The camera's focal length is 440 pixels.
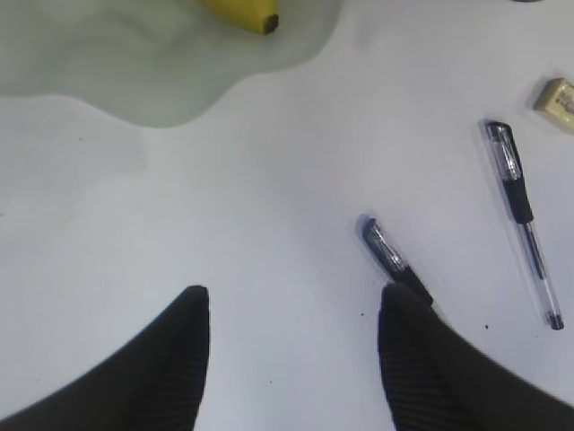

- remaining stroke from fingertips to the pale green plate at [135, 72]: 5 inches
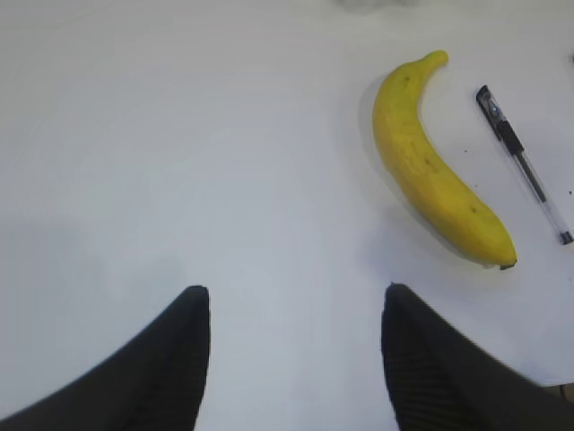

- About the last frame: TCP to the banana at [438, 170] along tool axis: 9 inches
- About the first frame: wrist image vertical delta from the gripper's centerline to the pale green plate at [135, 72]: 2 inches up
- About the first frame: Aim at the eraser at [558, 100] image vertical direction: up
